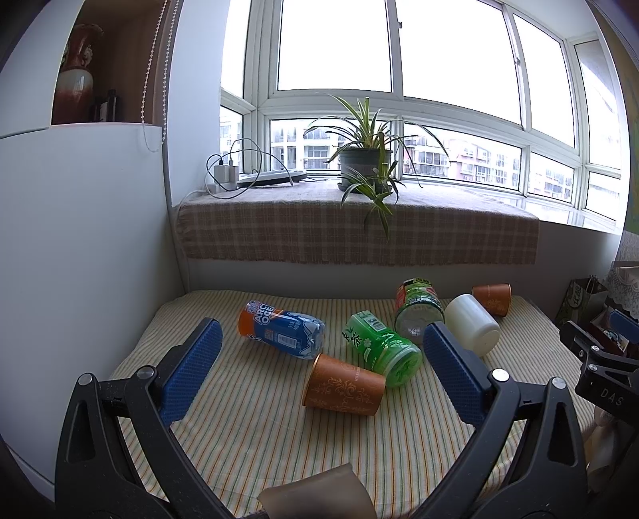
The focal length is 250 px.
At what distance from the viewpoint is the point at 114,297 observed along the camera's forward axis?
328 mm

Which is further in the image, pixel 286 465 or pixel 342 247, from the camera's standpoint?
pixel 342 247

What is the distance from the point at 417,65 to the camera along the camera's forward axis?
943 millimetres

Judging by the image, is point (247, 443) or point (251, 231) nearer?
point (247, 443)

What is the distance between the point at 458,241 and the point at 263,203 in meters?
0.440

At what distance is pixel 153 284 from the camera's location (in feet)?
1.502

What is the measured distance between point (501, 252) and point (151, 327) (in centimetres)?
81.7

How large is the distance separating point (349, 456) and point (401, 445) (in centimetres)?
6.1

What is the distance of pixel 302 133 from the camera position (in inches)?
45.32

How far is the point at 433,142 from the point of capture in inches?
44.38

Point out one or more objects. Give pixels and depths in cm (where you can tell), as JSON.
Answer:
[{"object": "striped tablecloth", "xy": [260, 439], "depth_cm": 21.7}, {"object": "potted plant", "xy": [364, 160], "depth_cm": 58.3}, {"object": "wall", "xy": [80, 239]}]

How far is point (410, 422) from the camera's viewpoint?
23.5cm

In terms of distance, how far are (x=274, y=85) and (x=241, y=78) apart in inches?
6.89

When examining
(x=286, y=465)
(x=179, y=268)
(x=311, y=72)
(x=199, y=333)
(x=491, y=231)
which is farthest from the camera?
(x=311, y=72)

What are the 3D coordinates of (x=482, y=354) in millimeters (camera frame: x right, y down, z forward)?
(265, 162, 313)

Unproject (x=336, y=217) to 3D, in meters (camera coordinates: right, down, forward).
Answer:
(0.034, -0.075, 0.495)

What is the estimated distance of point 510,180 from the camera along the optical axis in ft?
3.807

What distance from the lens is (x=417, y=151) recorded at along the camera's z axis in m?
1.153
